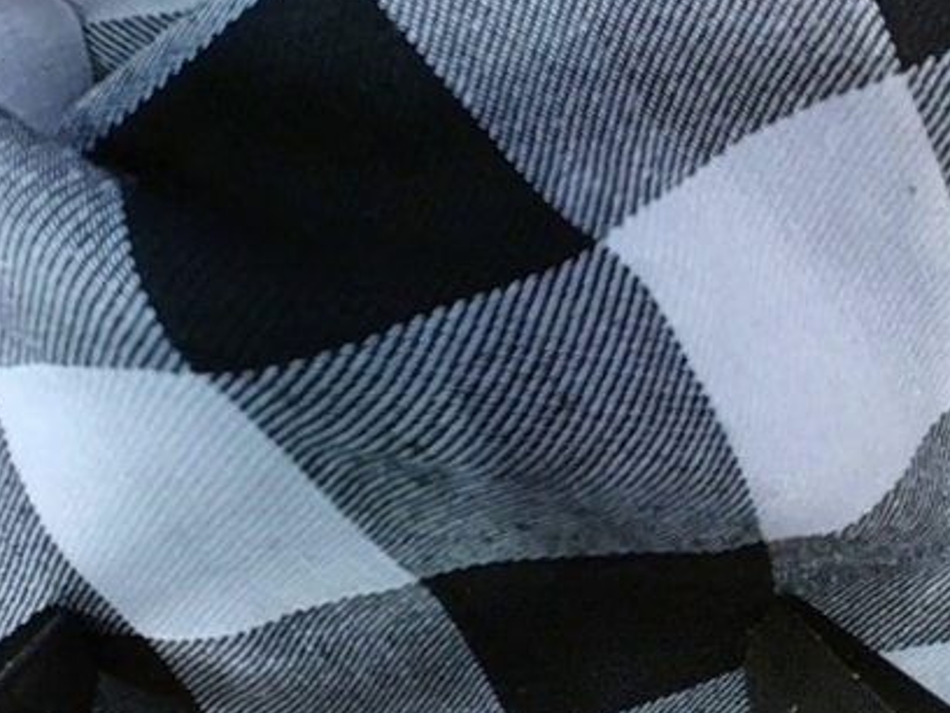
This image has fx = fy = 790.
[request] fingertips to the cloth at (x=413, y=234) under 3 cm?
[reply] No.
